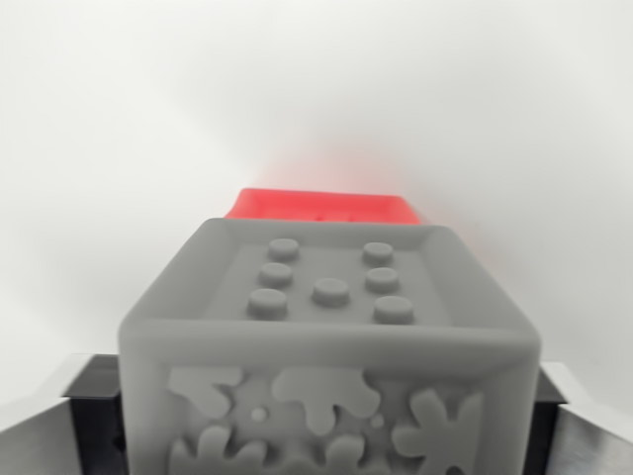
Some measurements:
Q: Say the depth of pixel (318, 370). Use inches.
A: About 2.7in from the camera.
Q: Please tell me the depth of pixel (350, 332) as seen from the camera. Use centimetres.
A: About 6.8cm.
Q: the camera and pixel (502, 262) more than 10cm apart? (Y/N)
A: Y
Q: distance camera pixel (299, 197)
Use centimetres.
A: I'd estimate 15.9cm.
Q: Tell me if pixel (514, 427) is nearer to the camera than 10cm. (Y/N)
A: Y
